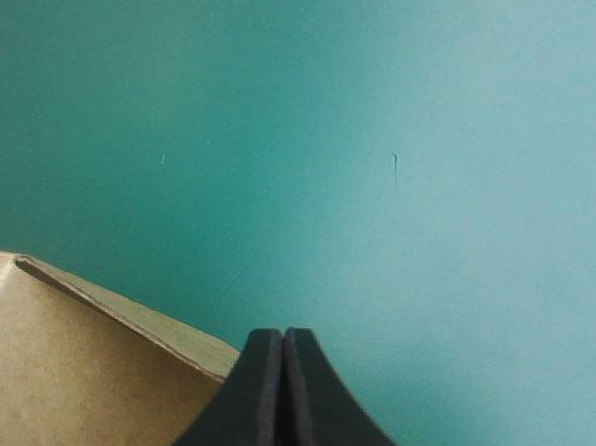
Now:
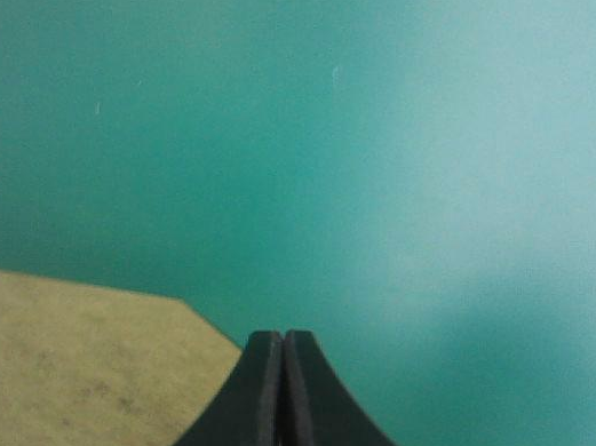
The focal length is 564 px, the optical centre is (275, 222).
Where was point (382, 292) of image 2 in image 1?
[426, 333]
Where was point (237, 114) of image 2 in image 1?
[299, 163]
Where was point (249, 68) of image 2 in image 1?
[314, 124]
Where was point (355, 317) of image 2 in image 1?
[399, 353]
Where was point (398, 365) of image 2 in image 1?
[437, 398]
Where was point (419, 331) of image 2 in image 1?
[457, 369]
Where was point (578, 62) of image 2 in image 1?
out of view
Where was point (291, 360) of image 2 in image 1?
on the gripper
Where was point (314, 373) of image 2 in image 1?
on the gripper
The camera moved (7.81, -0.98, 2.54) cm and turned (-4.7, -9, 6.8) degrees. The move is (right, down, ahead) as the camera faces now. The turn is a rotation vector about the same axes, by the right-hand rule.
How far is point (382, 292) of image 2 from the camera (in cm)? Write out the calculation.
In image 1: (426, 333)
Lens distortion: small
With the camera's turn undone = (426, 333) rotated by (4.7, 9, -6.8) degrees = (534, 266)
Shift in x = 534 − 382 = 152 px
Pixels from centre = 534 − 275 = 259 px
Depth = (focal length × move right − pixels from centre × move ahead) / shift = (564 × 7.81 − 259 × 2.54) / 152 = (4404.84 − 657.86) / 152 = 3746.98 / 152 = 24.7 cm
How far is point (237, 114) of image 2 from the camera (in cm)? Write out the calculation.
In image 1: (299, 163)
Lens distortion: small
With the camera's turn undone = (299, 163) rotated by (4.7, 9, -6.8) degrees = (380, 106)
Shift in x = 380 − 237 = 143 px
Pixels from centre = 380 − 275 = 105 px
Depth = (focal length × move right − pixels from centre × move ahead) / shift = (564 × 7.81 − 105 × 2.54) / 143 = (4404.84 − 266.7) / 143 = 4138.14 / 143 = 28.9 cm
